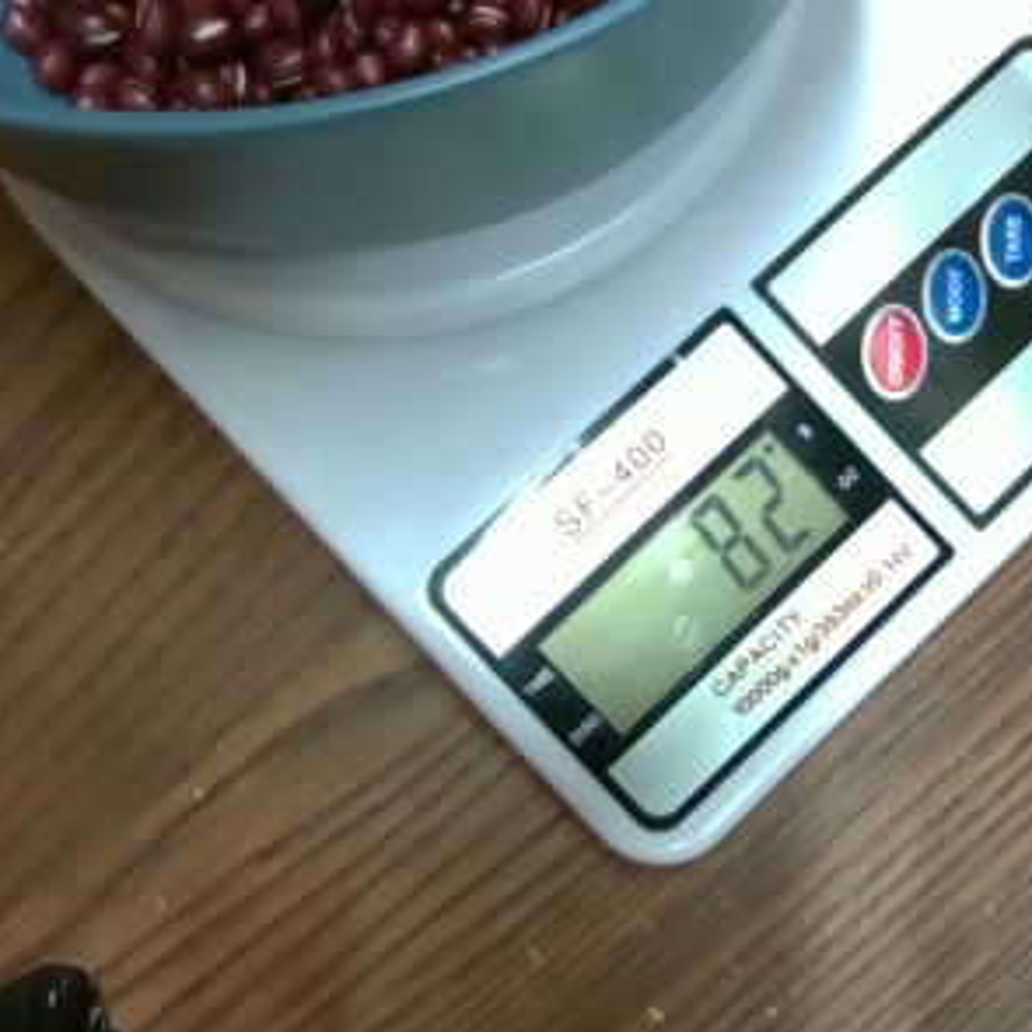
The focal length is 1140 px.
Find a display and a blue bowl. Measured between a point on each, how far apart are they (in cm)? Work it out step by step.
Display: at (760, 519), depth ≈ 18.4 cm
Blue bowl: at (421, 159), depth ≈ 12.1 cm
Offset across the image ≈ 5.2 cm
Depth offset = 18.4 - 12.1 = 6.3 cm
Total distance = √(offset across the image² + depth offset²) = √(5.2² + 6.3²) = 8.2 cm
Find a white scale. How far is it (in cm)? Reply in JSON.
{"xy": [669, 425], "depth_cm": 18.3}
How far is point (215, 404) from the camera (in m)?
0.182
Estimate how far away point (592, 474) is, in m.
0.181
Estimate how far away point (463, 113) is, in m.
0.112
